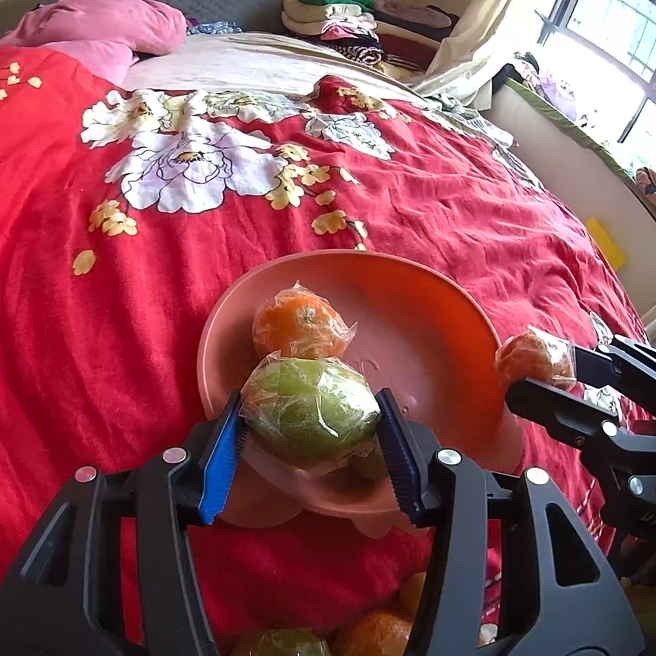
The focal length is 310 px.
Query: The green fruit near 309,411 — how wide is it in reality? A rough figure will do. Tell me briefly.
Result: Probably around 49 millimeters.
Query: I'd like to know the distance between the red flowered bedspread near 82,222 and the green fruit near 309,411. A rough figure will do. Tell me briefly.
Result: Estimated: 190 millimeters.
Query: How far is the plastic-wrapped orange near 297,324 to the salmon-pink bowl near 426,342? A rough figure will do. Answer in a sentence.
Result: I'd say 85 millimeters.
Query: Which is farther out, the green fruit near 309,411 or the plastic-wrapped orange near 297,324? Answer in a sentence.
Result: The plastic-wrapped orange is more distant.
